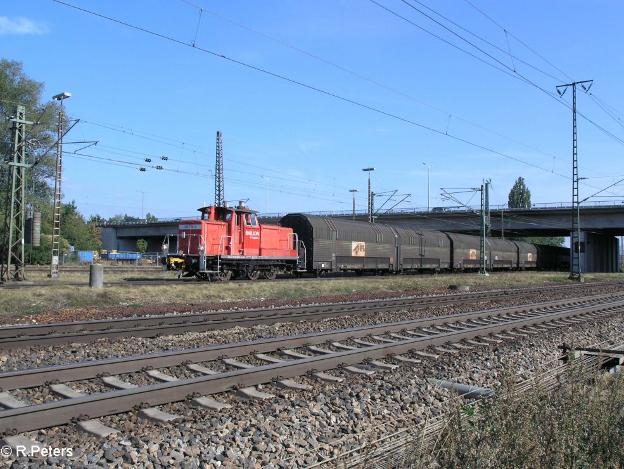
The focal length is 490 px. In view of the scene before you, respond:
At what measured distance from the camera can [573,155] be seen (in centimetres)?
3481

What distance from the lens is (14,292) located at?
14.8 m

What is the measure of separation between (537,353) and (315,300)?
8772 millimetres

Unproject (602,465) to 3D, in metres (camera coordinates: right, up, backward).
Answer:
(2.10, -1.66, -3.52)

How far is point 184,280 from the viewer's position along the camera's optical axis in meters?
23.3

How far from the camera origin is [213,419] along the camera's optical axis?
15.3ft

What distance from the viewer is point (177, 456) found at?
3.95 m

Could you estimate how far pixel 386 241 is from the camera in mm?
33014

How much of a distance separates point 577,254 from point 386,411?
3735 cm

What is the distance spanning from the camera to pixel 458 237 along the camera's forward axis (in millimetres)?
43144

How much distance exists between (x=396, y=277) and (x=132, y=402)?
26.8m

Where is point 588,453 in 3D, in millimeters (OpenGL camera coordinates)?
(2159, -1705, -3811)

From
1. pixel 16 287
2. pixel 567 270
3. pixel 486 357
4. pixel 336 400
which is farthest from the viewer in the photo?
pixel 567 270

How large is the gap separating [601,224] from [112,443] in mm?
61949

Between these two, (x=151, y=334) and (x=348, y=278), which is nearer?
(x=151, y=334)

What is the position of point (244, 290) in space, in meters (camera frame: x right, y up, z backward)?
(-2.58, -2.13, -18.68)

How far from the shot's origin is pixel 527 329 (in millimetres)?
10991

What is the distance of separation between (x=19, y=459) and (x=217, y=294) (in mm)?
13634

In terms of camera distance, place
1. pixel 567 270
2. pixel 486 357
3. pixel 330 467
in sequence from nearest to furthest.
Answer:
pixel 330 467 → pixel 486 357 → pixel 567 270

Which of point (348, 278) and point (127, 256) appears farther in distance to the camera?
point (127, 256)

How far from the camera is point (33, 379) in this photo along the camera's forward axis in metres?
5.64

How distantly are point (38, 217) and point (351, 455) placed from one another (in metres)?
21.5
